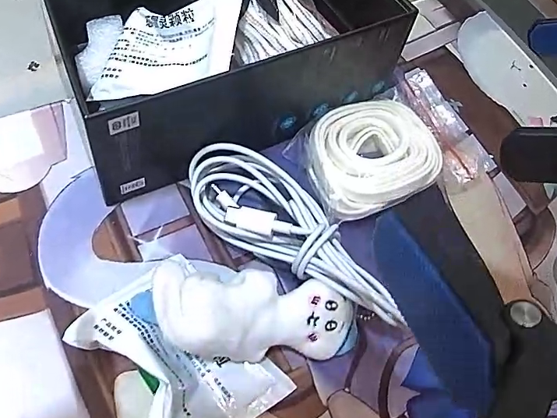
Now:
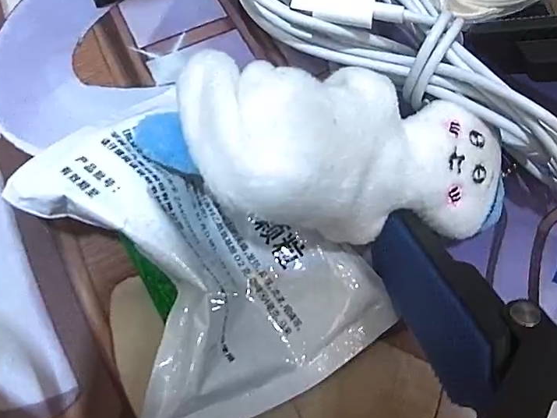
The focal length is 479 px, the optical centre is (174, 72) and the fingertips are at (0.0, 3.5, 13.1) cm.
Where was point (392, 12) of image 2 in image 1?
[283, 228]
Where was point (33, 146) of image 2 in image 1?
[69, 296]
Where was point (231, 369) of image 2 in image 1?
out of view
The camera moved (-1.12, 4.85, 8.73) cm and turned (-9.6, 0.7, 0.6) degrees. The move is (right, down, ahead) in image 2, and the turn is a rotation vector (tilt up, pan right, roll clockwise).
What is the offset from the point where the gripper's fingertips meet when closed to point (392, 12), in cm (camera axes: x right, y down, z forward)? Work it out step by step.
In image 1: (283, 228)
Lens distortion: too large to triangulate
Estimated depth ~ 11.4 cm
Right of the camera ~ 5.6 cm
Down from the camera ~ -1.5 cm
From the fingertips = (right, down, depth) - fingertips = (5.6, -1.5, 11.4) - (0.0, 3.5, 13.1) = (5.6, -5.0, -1.7) cm
Would closing now pinch that exact spot? no
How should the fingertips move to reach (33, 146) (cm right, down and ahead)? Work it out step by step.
In image 1: (69, 296)
Lens distortion: too large to triangulate
Estimated depth ~ 12.6 cm
Right of the camera ~ -3.9 cm
Down from the camera ~ 2.0 cm
From the fingertips = (right, down, depth) - fingertips = (-3.9, 2.0, 12.6) - (0.0, 3.5, 13.1) = (-3.9, -1.5, -0.5) cm
Would closing now pinch that exact spot? maybe
